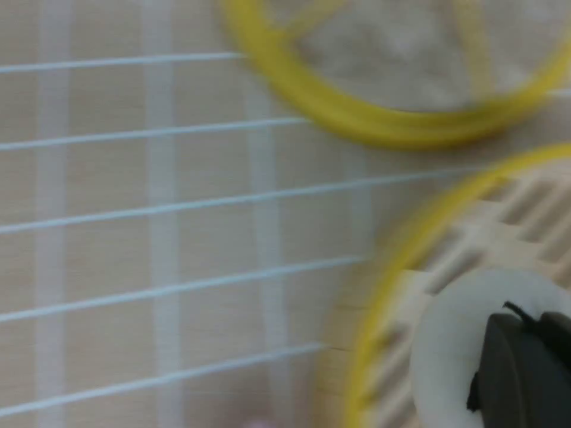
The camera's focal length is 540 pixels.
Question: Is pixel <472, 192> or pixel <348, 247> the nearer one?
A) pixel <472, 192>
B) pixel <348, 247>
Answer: A

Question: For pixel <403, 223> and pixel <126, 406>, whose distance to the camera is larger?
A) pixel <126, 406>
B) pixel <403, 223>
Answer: B

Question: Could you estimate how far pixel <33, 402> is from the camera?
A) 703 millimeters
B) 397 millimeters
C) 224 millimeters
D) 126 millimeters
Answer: C

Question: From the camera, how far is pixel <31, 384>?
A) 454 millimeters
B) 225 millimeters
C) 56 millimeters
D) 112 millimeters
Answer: B

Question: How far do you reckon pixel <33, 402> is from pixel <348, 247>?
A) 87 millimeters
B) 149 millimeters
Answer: B

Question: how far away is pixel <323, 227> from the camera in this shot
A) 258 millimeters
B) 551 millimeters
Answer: A

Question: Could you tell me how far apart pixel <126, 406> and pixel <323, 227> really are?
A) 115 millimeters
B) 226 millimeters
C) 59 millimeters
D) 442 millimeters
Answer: A

